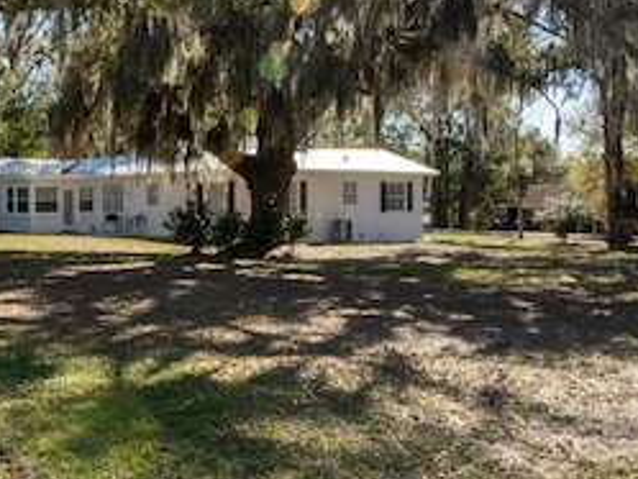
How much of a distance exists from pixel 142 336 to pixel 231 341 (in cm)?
82

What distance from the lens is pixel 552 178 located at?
209 ft

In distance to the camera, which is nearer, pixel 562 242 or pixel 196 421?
pixel 196 421

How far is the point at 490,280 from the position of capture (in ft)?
48.5

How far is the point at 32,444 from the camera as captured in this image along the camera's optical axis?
4517 millimetres

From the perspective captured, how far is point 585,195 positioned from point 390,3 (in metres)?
30.3

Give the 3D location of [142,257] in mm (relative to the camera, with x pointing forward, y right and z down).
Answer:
(18160, -3660, 369)

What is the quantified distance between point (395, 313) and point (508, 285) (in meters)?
4.32

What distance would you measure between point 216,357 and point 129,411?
1834 mm

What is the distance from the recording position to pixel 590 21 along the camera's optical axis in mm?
13990

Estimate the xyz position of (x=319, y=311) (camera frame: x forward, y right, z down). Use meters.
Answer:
(10.08, -0.03, 0.79)

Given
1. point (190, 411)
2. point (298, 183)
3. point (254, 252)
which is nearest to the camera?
point (190, 411)

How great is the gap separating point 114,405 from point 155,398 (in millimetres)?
321

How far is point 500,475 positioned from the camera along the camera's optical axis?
4.52 metres

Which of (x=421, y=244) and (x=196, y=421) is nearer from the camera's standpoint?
(x=196, y=421)

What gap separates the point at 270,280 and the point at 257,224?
4248 millimetres

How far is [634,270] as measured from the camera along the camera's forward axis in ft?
59.5

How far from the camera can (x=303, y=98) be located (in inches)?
575

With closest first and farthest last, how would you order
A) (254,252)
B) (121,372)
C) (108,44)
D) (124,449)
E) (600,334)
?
(124,449) < (121,372) < (600,334) < (108,44) < (254,252)

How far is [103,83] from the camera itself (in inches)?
600

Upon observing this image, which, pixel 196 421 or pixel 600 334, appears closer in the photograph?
pixel 196 421

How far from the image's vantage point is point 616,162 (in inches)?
936

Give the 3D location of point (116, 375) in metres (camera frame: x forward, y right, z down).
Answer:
(6.29, -1.45, 0.97)
